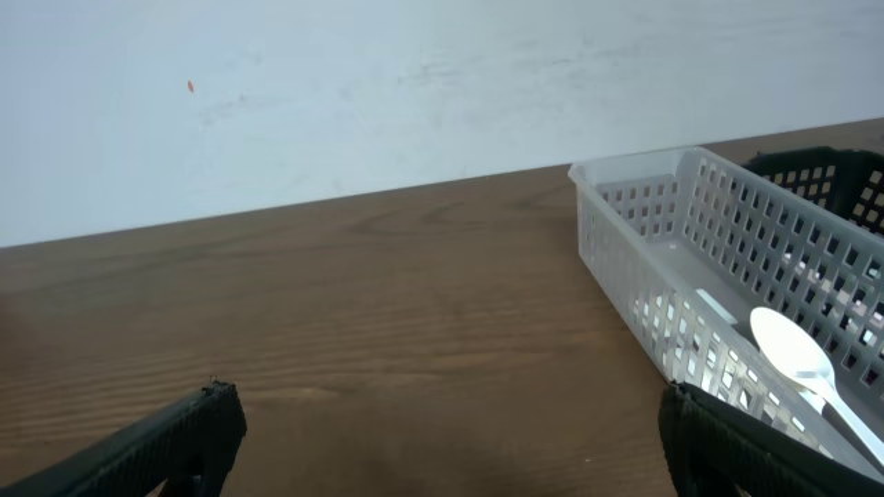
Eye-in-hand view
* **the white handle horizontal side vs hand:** right
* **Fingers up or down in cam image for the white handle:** down
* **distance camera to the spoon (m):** 0.277
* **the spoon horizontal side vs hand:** right
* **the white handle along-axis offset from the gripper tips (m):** 0.115
